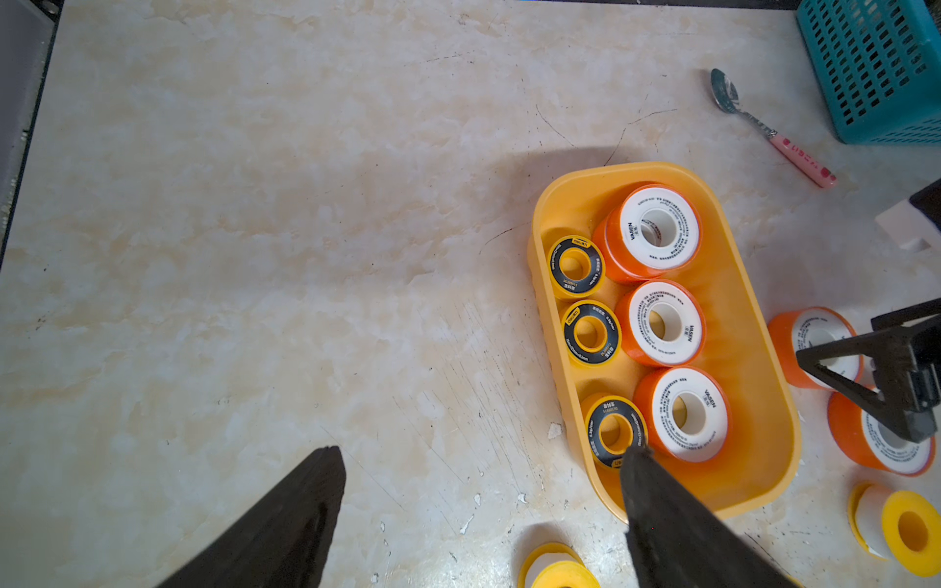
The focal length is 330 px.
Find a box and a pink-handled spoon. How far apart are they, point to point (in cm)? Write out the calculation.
Box: at (754, 325), depth: about 24.8 cm
Pink-handled spoon: at (764, 126), depth: about 36.1 cm
Difference in the image plane: about 22.0 cm
Depth difference = 36.1 - 24.8 = 11.3 cm
Distance = sqrt(difference in the image plane^2 + depth difference^2) = sqrt(22.0^2 + 11.3^2) = 24.7 cm
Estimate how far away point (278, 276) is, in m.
0.281
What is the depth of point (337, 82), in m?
0.330
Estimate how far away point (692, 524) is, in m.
0.066
